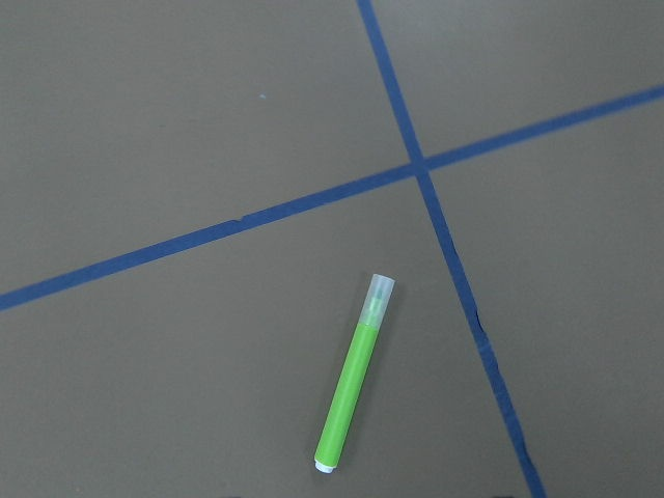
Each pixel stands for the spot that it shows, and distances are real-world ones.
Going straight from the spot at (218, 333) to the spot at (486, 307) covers 0.188 m.
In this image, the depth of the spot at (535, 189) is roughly 0.355 m.
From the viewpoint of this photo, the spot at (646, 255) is 0.358 m away.
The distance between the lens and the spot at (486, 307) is 0.344 m.
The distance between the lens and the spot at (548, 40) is 0.366 m.
